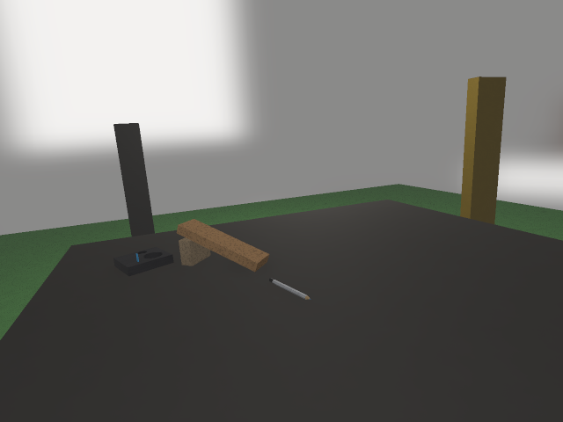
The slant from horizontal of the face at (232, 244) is 20 degrees.
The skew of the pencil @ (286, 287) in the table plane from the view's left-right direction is 52 degrees.
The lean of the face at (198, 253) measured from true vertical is 0 degrees.
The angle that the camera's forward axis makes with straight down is 77 degrees.
